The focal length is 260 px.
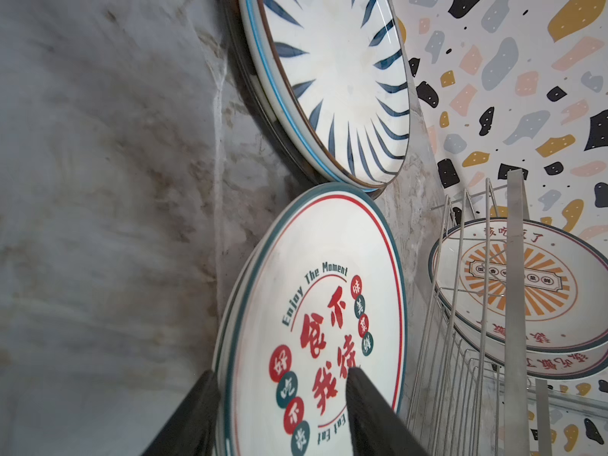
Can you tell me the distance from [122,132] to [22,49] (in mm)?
39

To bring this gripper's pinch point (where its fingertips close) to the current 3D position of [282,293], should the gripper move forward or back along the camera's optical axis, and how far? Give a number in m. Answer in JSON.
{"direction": "forward", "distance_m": 0.053}

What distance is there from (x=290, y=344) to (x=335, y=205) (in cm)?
8.7

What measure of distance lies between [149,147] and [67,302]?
7.3cm

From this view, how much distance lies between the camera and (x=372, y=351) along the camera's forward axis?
21.8 cm

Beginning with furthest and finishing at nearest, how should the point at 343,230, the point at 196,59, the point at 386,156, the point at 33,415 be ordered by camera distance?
1. the point at 386,156
2. the point at 343,230
3. the point at 196,59
4. the point at 33,415

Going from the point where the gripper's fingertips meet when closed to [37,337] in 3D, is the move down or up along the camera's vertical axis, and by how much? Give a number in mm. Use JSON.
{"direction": "up", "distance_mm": 17}

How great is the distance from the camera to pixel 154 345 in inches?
4.45

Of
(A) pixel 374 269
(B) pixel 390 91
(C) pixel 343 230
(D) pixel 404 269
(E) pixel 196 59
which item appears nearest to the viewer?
(E) pixel 196 59

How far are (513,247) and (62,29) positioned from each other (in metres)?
0.39

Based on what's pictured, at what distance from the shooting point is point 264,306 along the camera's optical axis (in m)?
0.13

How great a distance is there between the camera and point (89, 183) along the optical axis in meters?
0.10

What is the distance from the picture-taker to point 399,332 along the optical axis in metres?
0.24

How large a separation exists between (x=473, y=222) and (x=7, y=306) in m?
0.47

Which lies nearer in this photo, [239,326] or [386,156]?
[239,326]

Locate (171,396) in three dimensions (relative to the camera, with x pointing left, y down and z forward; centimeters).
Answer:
(6.5, 7.7, 11.6)

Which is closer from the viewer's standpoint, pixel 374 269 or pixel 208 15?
pixel 208 15

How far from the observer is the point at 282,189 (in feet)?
0.62

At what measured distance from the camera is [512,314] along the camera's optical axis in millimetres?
252

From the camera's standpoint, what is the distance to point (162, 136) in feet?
0.42

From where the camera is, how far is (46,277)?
8.8 centimetres

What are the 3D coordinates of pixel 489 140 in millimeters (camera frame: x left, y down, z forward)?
(-320, -142, 484)

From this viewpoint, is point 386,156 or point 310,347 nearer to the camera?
point 310,347

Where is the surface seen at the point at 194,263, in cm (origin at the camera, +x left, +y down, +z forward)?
(6.0, 1.8, 13.2)

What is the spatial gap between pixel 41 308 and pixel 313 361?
14.3cm

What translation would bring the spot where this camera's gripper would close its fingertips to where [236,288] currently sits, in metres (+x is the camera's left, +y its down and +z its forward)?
(0.023, -0.029, 0.025)

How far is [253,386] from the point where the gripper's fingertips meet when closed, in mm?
39
